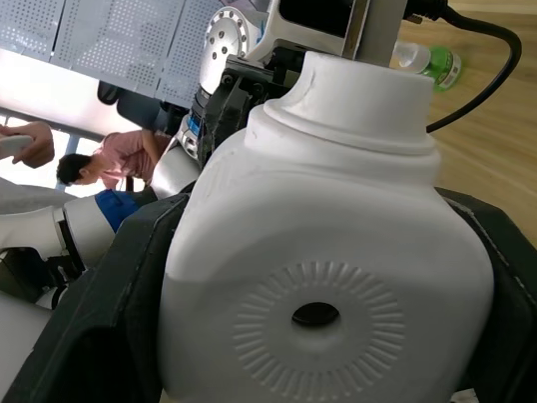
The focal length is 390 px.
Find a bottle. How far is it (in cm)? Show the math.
Pixel: (325, 280)
Edges: (178, 227), (469, 227)
Span in the image = 469 - 178 = 291 px
Actual span ≈ 5.0 cm
Distance = focal length × actual span / span in the image = 390 × 5.0 / 291 = 6.7 cm
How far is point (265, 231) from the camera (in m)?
0.062
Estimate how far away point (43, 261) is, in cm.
29.3
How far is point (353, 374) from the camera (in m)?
0.072
